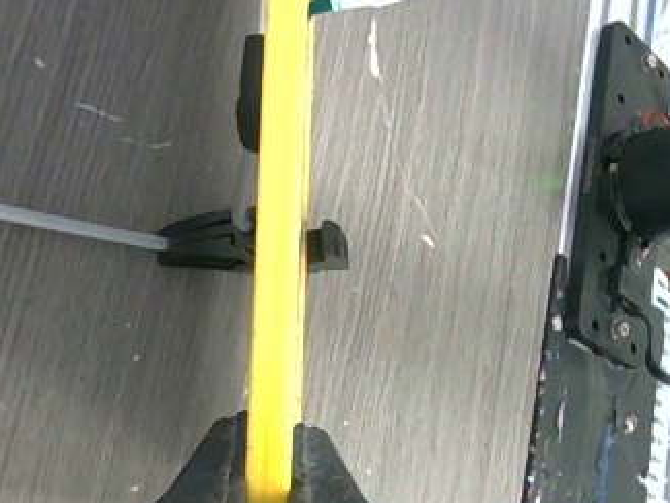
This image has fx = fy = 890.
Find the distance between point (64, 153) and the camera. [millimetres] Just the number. 296
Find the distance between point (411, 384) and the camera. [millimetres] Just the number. 397
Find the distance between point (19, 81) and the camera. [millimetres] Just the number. 290
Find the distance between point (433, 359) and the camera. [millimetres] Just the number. 409
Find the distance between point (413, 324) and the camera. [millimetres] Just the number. 404
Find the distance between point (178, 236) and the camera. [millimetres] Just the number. 314
